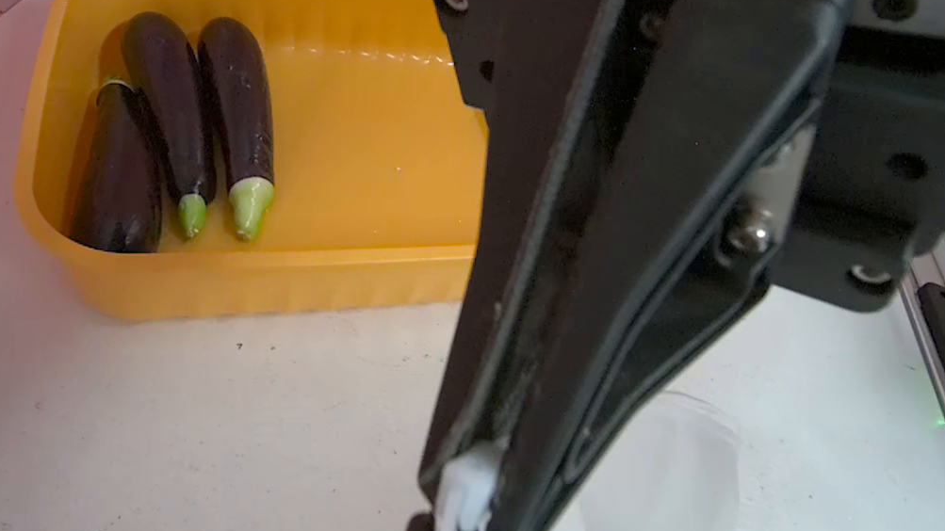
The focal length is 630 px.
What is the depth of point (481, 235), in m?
0.09
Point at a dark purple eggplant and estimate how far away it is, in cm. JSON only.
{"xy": [234, 70], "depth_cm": 40.5}
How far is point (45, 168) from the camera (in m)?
0.31
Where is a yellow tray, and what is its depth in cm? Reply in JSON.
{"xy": [378, 132], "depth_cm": 45.6}
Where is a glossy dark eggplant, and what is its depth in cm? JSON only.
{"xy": [121, 187], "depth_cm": 33.6}
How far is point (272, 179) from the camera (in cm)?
38.4
